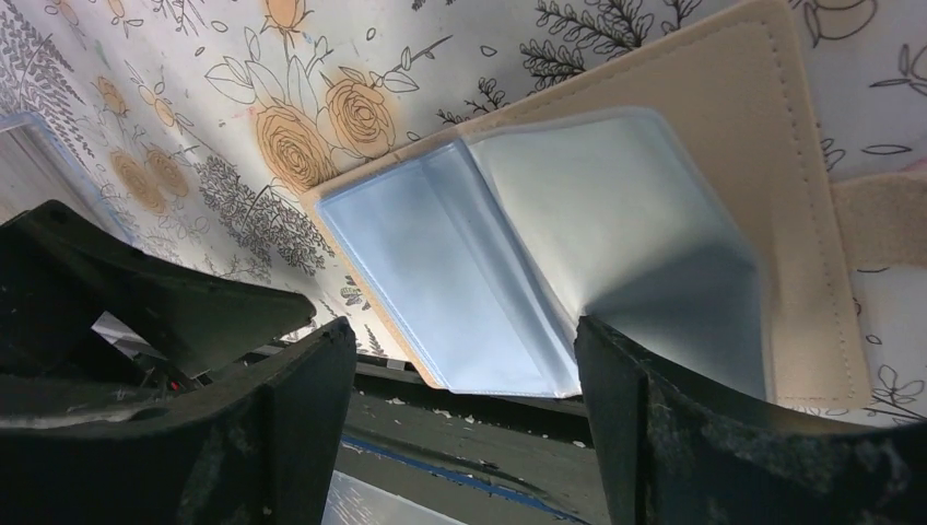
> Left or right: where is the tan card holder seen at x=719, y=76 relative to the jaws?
right
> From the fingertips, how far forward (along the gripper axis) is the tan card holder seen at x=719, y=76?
roughly 6mm
